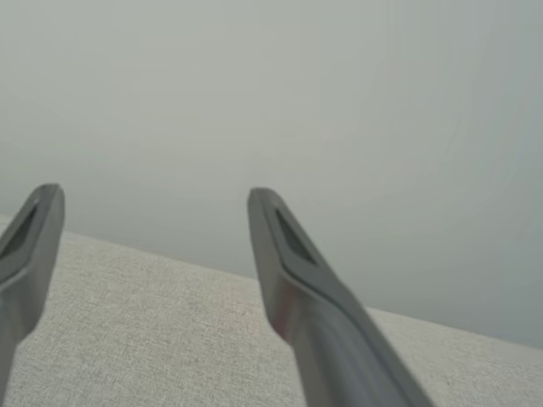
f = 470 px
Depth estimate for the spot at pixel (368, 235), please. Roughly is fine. The spot at pixel (368, 235) sits about 65 cm away.
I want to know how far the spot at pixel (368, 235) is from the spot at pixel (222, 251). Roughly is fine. Just about 19 cm.
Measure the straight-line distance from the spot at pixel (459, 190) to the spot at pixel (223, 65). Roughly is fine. Looks like 31 cm.
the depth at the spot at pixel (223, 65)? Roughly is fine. Around 56 cm.
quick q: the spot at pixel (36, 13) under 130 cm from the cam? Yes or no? yes
